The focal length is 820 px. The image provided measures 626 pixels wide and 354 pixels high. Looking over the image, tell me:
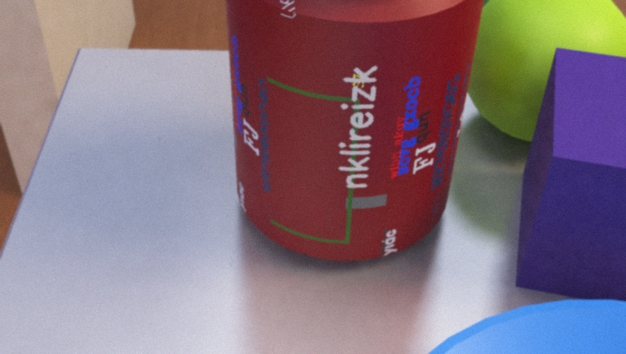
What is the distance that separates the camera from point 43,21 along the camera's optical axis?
3.932 ft

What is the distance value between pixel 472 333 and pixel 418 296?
1.57 inches

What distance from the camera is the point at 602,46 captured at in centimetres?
28.7

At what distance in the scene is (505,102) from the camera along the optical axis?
0.30m

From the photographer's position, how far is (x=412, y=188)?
0.839 feet

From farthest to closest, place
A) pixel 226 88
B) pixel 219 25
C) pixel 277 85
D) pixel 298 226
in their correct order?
1. pixel 219 25
2. pixel 226 88
3. pixel 298 226
4. pixel 277 85

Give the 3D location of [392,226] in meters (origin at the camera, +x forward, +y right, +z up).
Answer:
(0.263, 0.026, -0.016)

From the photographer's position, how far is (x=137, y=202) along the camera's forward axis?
29.7 cm

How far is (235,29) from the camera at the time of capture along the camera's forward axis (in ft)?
0.77

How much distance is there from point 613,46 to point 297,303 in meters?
0.14

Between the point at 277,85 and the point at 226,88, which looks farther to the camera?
the point at 226,88

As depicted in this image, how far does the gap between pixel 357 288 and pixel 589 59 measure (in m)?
0.11

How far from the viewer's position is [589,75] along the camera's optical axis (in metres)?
0.26

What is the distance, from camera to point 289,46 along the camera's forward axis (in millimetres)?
219

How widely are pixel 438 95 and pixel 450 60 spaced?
1.1 centimetres

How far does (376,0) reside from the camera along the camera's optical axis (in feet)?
0.69

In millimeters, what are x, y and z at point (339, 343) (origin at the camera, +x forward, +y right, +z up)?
(253, 8, -52)

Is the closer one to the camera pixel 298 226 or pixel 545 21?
pixel 298 226

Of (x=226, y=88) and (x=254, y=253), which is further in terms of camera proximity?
(x=226, y=88)

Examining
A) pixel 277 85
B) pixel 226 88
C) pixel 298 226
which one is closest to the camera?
pixel 277 85

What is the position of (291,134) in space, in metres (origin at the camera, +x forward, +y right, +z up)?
(0.240, -0.006, 0.012)

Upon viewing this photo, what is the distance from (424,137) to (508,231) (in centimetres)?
6.7

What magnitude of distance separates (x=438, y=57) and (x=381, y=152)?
0.03 meters
